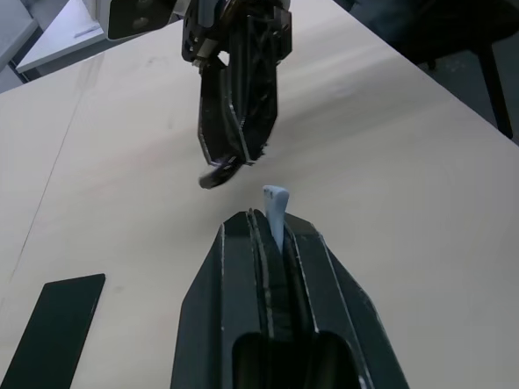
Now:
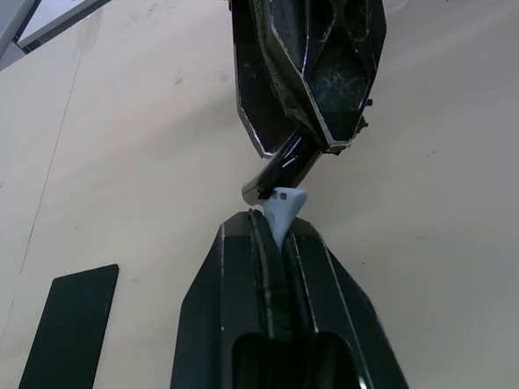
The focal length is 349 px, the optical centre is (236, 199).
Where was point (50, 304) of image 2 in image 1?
[39, 306]
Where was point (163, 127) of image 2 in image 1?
[154, 165]
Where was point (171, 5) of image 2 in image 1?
[169, 60]
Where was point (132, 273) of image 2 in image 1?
[115, 282]
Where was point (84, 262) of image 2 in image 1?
[74, 272]
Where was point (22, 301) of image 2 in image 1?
[12, 303]
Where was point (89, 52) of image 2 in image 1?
[89, 89]
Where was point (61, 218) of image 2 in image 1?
[53, 233]
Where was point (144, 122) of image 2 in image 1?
[137, 158]
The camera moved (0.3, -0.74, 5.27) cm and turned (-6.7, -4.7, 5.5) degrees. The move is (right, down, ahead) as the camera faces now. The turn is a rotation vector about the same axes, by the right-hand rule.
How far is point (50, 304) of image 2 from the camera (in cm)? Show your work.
In image 1: (39, 306)
Lens distortion: small
With the camera's turn undone = (39, 306) rotated by (6.7, 4.7, -5.5) degrees = (89, 275)
Parallax in x = 89 - 50 = 39 px
Pixels from centre = 89 - 236 = -147 px
Depth = (focal length * move right - pixels from centre * move ahead) / parallax = (349 * 0.3 - (-147) * 5.27) / 39 = (104.7 - (-774.69)) / 39 = 879.39 / 39 = 22.5 cm
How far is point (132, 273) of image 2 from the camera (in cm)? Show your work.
In image 1: (115, 282)
Lens distortion: small
With the camera's turn undone = (115, 282) rotated by (6.7, 4.7, -5.5) degrees = (155, 248)
Parallax in y = 248 - 273 = -25 px
Pixels from centre = 248 - 199 = 49 px
Depth = (focal length * move down - pixels from centre * move ahead) / parallax = (349 * (-0.74) - 49 * 5.27) / (-25) = (-258.26 - 258.23) / (-25) = -516.49 / (-25) = 20.7 cm
